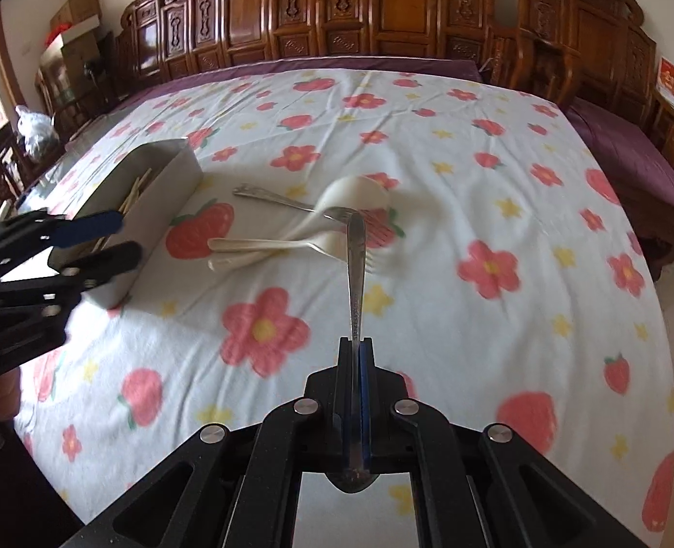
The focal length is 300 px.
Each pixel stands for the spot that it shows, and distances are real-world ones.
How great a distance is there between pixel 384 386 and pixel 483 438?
0.123 feet

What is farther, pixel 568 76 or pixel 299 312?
pixel 568 76

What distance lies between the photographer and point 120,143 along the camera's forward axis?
48.4cm

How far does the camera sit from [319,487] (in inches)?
5.68

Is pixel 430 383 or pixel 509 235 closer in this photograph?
pixel 430 383

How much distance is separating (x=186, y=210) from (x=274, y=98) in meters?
0.294

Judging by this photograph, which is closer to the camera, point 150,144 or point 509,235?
point 509,235

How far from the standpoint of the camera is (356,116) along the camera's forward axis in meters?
0.380

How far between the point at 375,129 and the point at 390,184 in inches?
4.65

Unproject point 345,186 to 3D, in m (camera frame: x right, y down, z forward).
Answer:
(0.007, -0.077, 0.254)

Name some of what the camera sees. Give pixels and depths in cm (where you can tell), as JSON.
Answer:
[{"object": "tablecloth", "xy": [454, 141], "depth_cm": 32.8}, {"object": "purple cushioned bench", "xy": [637, 156]}, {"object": "tray", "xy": [162, 179], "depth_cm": 26.1}, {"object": "metal spoon", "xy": [355, 262], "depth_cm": 14.3}]

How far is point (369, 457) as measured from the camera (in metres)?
0.065

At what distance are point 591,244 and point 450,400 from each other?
22.5 cm

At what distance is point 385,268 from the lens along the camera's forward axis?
8.99 inches

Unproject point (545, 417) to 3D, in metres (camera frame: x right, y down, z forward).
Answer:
(0.137, 0.097, 0.146)

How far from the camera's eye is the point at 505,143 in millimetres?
325

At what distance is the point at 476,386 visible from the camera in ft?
0.553

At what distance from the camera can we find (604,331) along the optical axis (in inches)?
6.69
